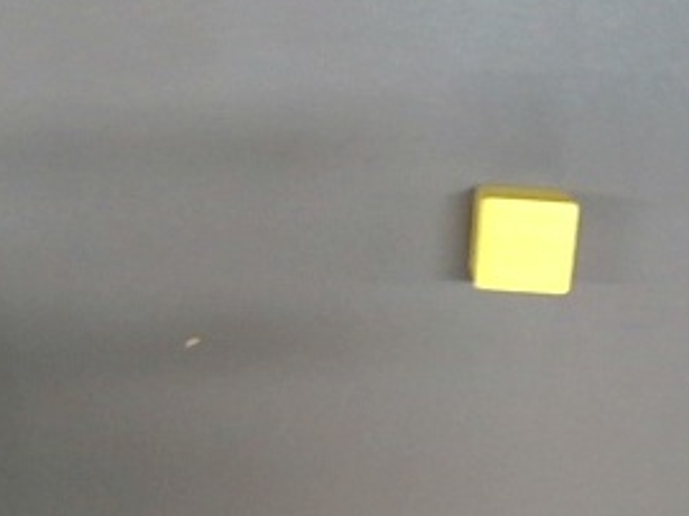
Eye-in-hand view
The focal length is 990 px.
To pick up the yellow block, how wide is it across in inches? 2.2 inches
